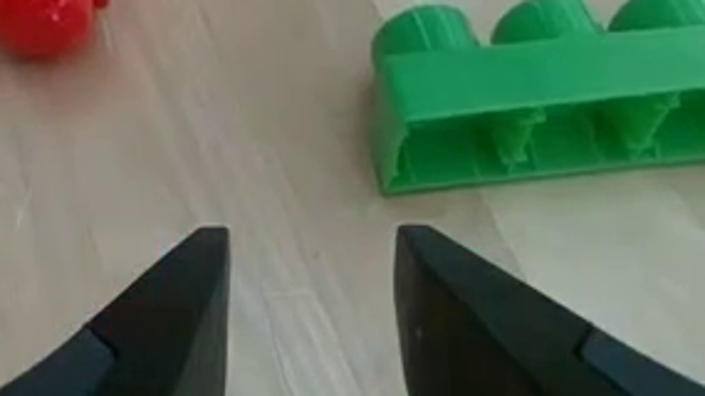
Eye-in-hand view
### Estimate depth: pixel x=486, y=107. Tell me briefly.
It's about 0.18 metres away.

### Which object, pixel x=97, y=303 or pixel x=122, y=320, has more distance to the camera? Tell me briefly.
The farther one is pixel x=97, y=303.

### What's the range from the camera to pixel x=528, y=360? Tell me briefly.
About 0.07 metres from the camera.

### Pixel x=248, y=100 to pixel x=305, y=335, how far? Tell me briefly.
0.06 metres or so.

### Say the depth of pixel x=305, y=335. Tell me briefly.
It's 0.19 metres away.

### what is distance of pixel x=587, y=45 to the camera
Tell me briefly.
0.19 metres.

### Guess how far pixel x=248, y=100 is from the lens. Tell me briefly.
Roughly 0.21 metres from the viewpoint.

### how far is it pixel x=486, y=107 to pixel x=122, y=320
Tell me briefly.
0.12 metres or so.

